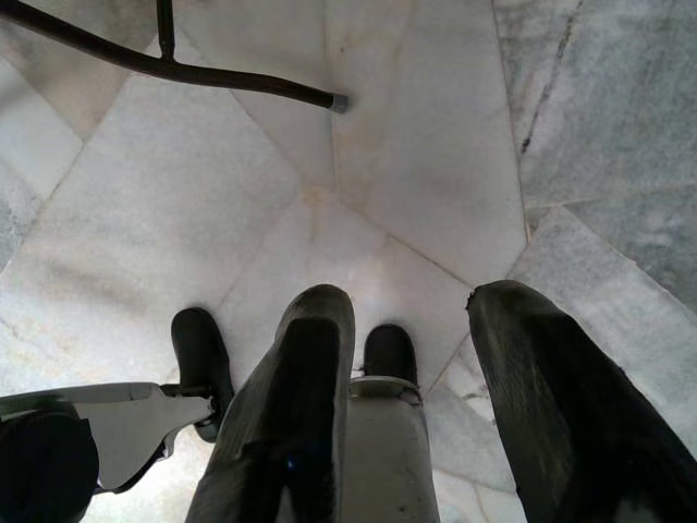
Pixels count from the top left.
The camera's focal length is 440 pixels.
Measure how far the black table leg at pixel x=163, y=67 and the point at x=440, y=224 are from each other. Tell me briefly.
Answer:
Just about 40.5 cm.
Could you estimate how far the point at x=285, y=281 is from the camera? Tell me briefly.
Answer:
Approximately 64.9 cm.
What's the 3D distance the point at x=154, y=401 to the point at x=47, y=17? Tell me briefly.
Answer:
That's roughly 39.2 cm.
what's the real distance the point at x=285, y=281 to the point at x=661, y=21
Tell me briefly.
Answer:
I'd say 64.0 cm.
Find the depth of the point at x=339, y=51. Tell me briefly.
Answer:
The camera is 64.4 cm from the point at x=339, y=51.
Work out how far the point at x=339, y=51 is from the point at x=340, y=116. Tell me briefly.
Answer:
They're about 9.5 cm apart.
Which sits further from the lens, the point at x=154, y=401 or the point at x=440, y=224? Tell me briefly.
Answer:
The point at x=440, y=224 is farther.
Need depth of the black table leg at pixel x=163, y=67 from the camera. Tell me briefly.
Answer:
Its depth is about 50.9 cm.
